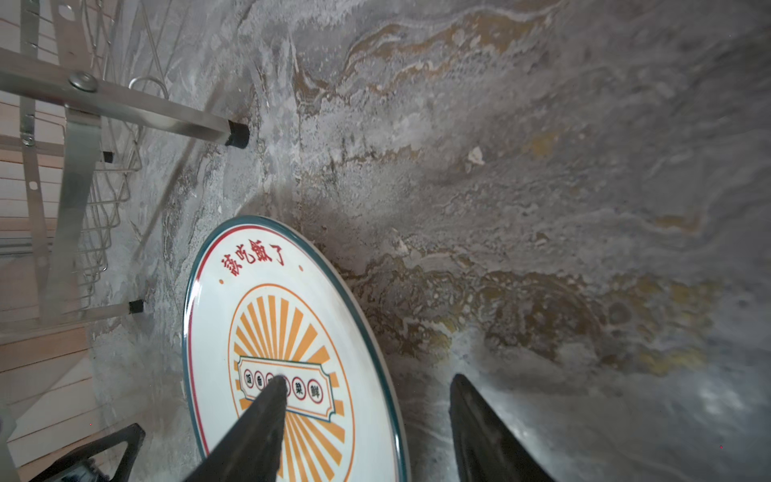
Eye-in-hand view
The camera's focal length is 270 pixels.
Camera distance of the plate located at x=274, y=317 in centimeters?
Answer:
Around 17.3 centimetres.
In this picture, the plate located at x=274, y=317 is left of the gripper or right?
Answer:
Confirmed: left.
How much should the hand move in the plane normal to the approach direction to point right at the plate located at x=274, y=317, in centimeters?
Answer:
Shift 6.3 centimetres to the left and 3.2 centimetres down.
